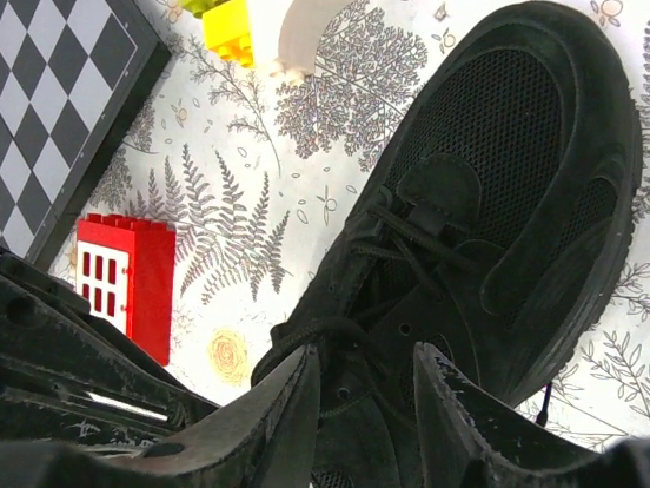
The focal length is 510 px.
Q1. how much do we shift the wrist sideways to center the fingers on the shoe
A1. 4 cm to the right, more or less.

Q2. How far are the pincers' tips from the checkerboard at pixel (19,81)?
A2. The gap is 40 cm.

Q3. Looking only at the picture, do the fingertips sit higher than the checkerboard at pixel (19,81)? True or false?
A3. False.

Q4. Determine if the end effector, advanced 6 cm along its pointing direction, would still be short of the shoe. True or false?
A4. false

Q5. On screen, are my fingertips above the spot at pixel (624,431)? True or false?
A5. True.

